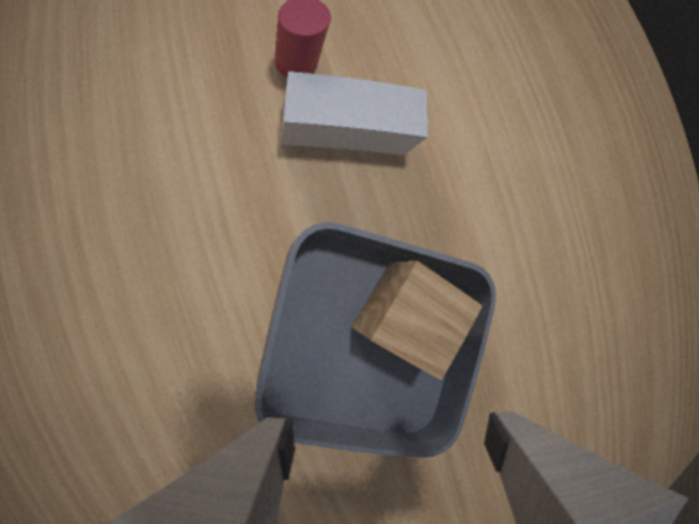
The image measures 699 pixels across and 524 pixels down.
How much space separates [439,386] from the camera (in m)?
0.217

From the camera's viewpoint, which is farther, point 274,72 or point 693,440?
point 693,440

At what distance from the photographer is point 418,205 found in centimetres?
22.0

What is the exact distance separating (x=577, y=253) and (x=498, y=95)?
130mm

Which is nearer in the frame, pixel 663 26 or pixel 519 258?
pixel 519 258

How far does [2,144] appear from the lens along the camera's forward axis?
0.536ft

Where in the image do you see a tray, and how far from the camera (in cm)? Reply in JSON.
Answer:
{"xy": [351, 370], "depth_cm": 20.6}

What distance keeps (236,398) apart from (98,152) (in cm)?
16.3

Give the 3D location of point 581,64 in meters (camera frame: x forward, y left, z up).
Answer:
(0.258, -0.204, 0.176)

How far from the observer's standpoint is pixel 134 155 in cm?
18.5

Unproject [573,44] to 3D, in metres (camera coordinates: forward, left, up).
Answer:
(0.257, -0.199, 0.196)

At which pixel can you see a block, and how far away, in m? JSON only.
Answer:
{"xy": [417, 316], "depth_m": 0.170}

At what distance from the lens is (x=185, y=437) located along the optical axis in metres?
0.188

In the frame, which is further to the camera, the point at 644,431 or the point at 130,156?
the point at 644,431

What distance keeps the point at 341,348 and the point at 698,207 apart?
16.78 inches

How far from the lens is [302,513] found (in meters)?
0.200

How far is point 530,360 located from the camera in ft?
0.772

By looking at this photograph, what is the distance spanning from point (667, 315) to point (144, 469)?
1.484 feet

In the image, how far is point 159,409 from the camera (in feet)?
0.607

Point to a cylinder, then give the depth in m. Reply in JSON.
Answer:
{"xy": [300, 35], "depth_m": 0.160}
